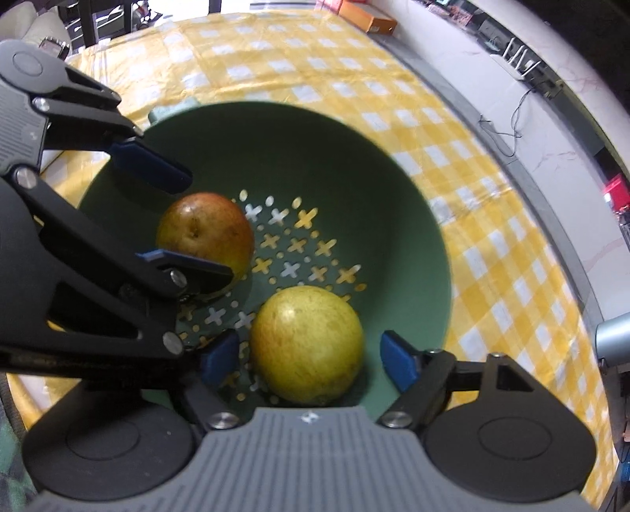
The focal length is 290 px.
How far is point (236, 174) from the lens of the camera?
0.196m

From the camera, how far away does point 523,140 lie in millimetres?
1072

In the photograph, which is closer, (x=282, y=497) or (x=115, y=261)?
(x=282, y=497)

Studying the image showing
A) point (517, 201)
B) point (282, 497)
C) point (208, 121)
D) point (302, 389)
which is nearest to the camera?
point (282, 497)

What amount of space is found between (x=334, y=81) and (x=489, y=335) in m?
0.335

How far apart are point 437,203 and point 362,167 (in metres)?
0.137

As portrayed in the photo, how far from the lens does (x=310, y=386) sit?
118 millimetres

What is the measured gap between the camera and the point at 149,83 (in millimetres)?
251

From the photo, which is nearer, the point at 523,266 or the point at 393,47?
the point at 523,266

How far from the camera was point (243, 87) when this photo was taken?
276 millimetres

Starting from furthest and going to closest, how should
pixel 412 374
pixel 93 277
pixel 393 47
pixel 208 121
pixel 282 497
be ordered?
pixel 393 47
pixel 208 121
pixel 412 374
pixel 93 277
pixel 282 497

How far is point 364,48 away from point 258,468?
0.527 metres

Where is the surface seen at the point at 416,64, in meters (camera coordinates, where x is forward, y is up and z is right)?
(1.247, 1.083, 0.570)

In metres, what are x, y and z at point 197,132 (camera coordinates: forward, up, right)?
(0.156, 0.080, -0.068)

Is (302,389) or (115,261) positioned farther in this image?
(302,389)

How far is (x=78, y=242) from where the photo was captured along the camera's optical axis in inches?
2.39

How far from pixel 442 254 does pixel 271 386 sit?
0.111 m

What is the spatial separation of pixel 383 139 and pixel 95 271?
0.978ft

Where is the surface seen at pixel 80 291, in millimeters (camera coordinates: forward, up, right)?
(52, -6, -53)

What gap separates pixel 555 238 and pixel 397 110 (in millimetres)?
1235

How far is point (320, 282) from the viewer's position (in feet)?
0.699

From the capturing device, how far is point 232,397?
16.6 cm

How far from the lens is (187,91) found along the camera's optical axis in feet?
0.841
